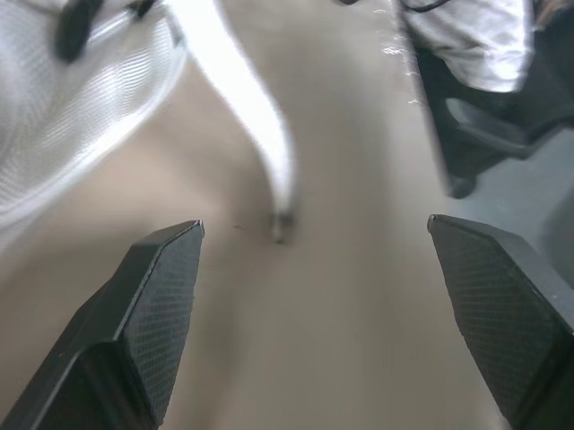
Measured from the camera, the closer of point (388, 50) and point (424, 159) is point (424, 159).
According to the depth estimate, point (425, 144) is 10.6 inches from the camera.
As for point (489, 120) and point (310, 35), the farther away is point (489, 120).
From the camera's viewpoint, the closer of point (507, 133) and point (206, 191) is point (206, 191).
